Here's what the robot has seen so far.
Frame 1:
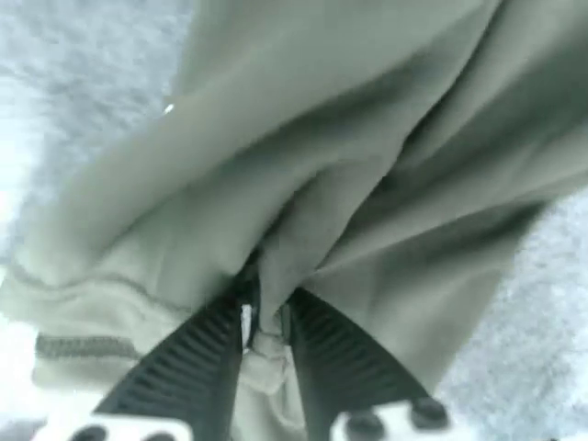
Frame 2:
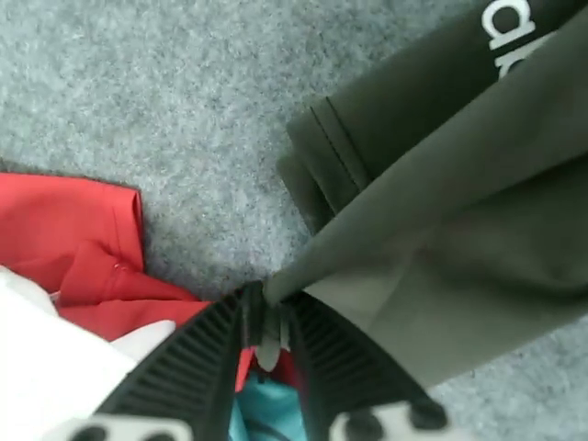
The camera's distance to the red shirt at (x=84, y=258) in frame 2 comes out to 0.177 m.
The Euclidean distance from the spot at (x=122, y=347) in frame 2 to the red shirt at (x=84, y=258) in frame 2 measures 0.061 m.
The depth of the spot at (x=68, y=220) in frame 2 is 0.184 m.
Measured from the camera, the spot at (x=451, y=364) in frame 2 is 0.152 m away.
